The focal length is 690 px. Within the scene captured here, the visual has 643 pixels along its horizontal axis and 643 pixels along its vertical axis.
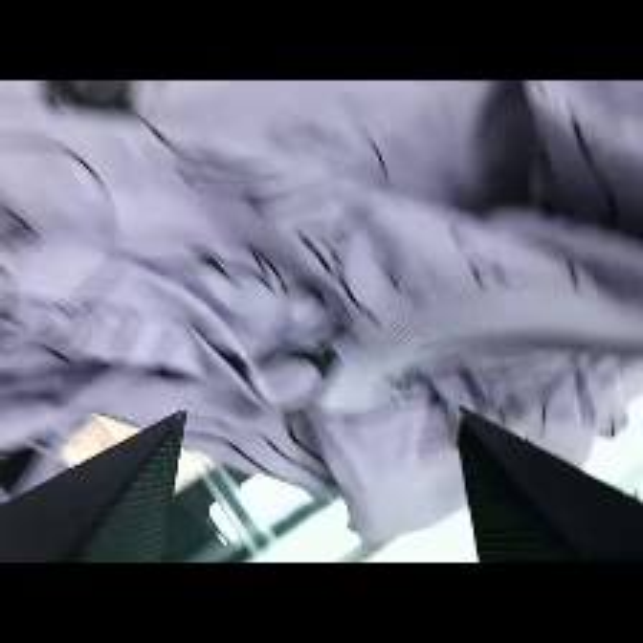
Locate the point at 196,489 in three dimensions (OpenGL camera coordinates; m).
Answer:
(-0.053, -0.081, -0.354)

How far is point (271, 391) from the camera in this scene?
351mm

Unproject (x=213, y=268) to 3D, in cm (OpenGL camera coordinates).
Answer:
(-4.2, 3.1, -33.6)

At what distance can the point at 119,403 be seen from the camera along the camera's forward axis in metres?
0.327

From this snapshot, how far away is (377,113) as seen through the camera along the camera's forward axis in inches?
13.98

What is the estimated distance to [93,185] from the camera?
1.013ft

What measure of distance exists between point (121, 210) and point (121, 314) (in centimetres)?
4.8

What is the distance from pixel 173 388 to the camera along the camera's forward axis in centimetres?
33.7

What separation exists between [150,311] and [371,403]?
0.386 ft

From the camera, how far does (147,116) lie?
31.2 cm

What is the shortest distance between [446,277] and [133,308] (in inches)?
5.90

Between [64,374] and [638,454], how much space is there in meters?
0.380

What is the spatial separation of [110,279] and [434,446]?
18.4 centimetres

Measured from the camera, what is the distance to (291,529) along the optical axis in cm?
37.9

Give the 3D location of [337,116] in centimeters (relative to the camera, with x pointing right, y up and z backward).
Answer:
(1.9, 10.9, -34.7)

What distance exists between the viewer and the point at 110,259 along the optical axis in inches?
12.47

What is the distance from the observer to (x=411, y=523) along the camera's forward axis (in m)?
0.367

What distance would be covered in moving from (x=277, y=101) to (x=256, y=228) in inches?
2.43
